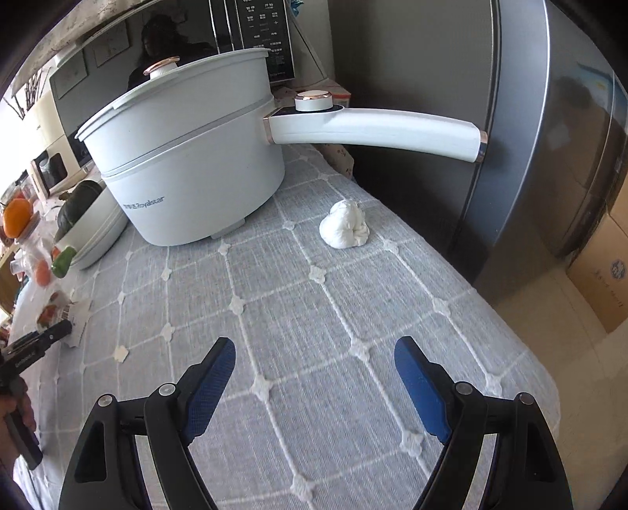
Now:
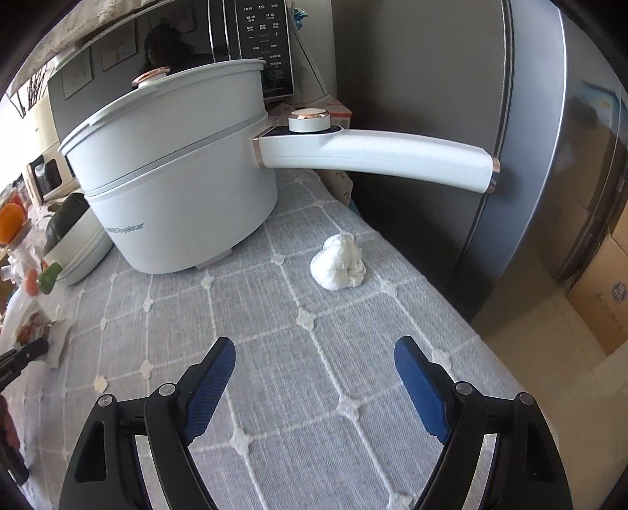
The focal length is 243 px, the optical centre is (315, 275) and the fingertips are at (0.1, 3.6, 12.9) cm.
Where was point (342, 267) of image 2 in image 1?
[348, 227]
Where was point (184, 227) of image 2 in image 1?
[201, 200]
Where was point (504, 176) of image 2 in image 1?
[494, 149]
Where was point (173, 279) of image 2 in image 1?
[190, 249]
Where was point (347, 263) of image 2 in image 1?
[353, 223]
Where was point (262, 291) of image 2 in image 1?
[276, 253]
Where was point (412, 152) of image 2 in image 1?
[407, 127]
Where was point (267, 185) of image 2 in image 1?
[275, 160]
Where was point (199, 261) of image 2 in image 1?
[214, 231]
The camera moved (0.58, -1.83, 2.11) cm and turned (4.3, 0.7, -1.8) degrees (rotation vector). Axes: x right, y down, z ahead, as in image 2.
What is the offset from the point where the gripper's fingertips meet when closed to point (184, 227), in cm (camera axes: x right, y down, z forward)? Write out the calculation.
Same point in image 1: (201, 200)
Lens distortion: too large to triangulate
Depth by eye ≈ 18.0 cm
Right of the camera ≈ -11.0 cm
Down from the camera ≈ -4.1 cm
Offset = (right, down, depth) - fingertips = (-11.0, -4.1, 18.0) - (0.1, 3.6, 12.9) = (-11.1, -7.7, 5.1) cm
Between the fingers? no
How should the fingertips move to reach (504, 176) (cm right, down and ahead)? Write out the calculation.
Same point in image 1: (494, 149)
Lens distortion: too large to triangulate
Depth by eye ≈ 18.8 cm
Right of the camera ≈ 20.6 cm
Down from the camera ≈ -10.9 cm
Offset = (right, down, depth) - fingertips = (20.6, -10.9, 18.8) - (0.1, 3.6, 12.9) = (20.5, -14.5, 5.9) cm
Between the fingers? no
